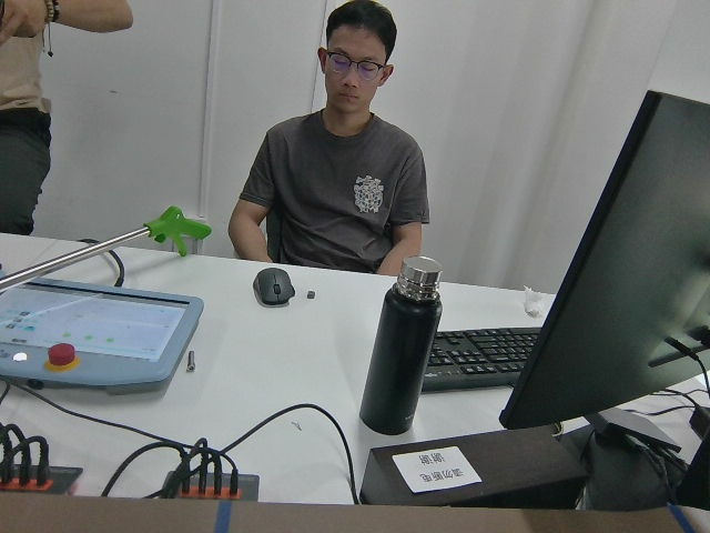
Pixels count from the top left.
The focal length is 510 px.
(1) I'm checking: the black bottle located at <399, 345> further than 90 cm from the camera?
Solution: No
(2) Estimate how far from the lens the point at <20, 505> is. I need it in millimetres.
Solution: Approximately 363 mm.
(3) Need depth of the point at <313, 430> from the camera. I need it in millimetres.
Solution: About 639 mm from the camera.
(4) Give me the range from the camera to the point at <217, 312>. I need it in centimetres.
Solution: The camera is 85.2 cm from the point at <217, 312>.
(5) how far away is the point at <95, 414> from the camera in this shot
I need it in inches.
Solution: Its depth is about 23.5 in.
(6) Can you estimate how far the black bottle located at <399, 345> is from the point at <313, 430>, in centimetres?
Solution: Somewhere around 15.7 cm.
